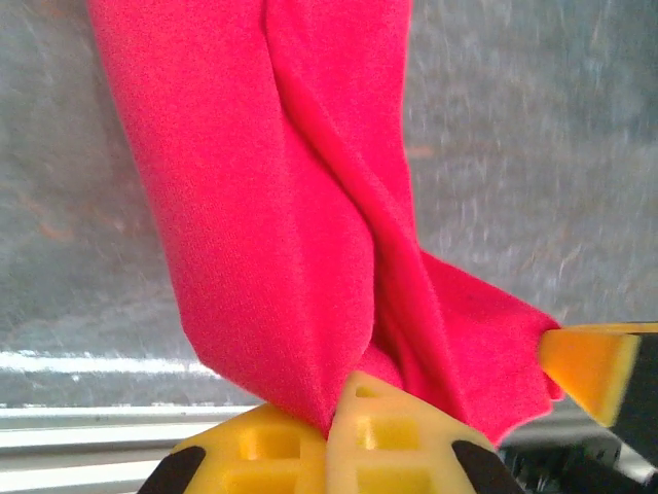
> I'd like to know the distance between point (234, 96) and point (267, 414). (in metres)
0.154 metres.
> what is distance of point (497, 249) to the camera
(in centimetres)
34.2 centimetres.
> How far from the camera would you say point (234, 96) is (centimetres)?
18.7 centimetres.
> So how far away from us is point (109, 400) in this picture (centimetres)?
21.0 centimetres.
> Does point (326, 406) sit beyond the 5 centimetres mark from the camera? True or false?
True.
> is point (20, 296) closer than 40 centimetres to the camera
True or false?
True.
